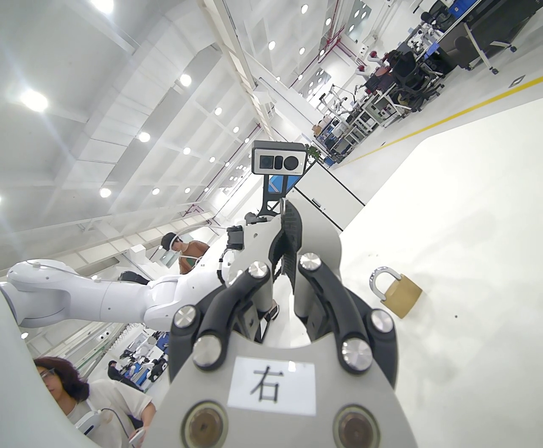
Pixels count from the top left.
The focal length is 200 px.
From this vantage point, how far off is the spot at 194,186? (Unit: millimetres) Depth: 6112 millimetres.
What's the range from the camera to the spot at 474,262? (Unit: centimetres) That's 20.1 centimetres.
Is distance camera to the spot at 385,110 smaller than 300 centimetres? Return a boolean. False
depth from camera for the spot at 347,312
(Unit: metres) Roughly 0.067 metres from the viewpoint.
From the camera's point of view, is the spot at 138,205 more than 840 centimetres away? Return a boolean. False
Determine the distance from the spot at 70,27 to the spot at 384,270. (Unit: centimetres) They're about 360.8 centimetres apart.
